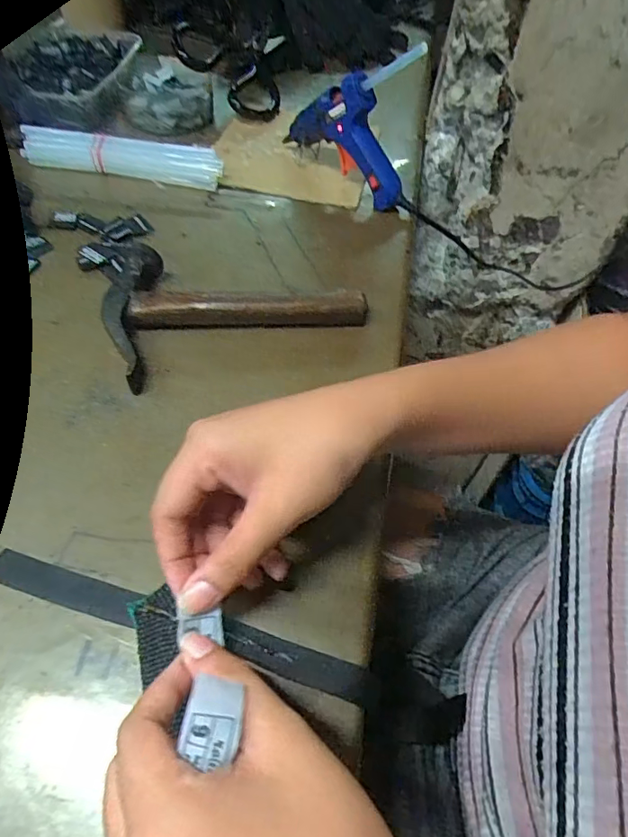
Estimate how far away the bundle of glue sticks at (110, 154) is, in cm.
47.4
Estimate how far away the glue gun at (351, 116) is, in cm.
43.9
